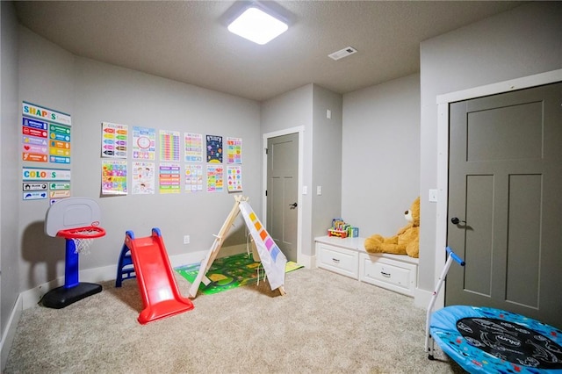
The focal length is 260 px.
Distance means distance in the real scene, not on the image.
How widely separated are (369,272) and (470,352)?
1681 mm

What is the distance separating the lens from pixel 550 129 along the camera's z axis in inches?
75.9

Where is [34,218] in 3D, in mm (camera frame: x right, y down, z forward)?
(-2395, 303, 2529)

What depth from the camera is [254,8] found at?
2.04 m

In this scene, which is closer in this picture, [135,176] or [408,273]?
[408,273]

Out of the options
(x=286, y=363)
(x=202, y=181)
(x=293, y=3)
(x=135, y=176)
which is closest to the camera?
(x=286, y=363)

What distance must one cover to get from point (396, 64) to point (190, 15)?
229cm

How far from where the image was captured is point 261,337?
2016 mm

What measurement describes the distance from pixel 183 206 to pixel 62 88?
6.22 feet

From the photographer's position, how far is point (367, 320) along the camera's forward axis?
229cm

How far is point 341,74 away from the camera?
3354 mm

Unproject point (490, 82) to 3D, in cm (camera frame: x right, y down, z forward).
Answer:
(175, -88, 217)

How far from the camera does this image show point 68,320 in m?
2.22

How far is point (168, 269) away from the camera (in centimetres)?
256

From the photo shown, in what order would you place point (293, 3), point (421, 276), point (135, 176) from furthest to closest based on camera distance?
point (135, 176)
point (421, 276)
point (293, 3)

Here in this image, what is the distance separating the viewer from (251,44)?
2646 mm

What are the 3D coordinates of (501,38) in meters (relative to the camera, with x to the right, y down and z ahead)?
(1.80, -1.21, 2.12)

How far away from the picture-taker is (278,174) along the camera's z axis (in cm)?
423

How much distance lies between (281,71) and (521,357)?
3295 millimetres

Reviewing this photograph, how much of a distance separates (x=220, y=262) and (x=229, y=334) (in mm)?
1902

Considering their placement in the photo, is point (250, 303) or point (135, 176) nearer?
point (250, 303)

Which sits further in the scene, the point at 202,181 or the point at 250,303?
the point at 202,181

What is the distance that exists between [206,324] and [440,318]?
1.79 meters
